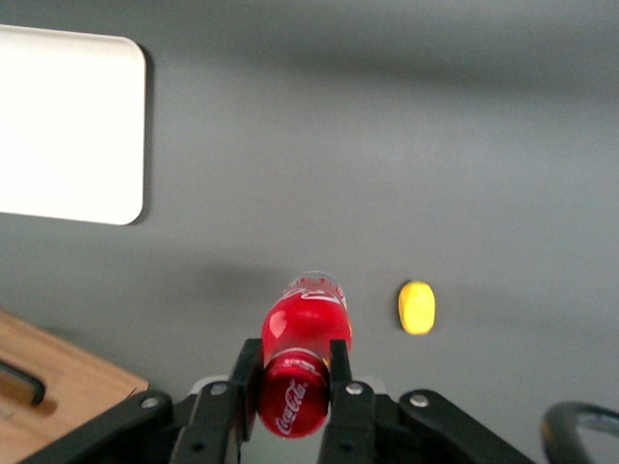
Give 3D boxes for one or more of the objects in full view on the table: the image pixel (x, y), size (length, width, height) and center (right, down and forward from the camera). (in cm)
1. yellow oval object: [417, 300]; [7.3, 4.9, 4.5]; [15.7, 10.7, 55.1] cm

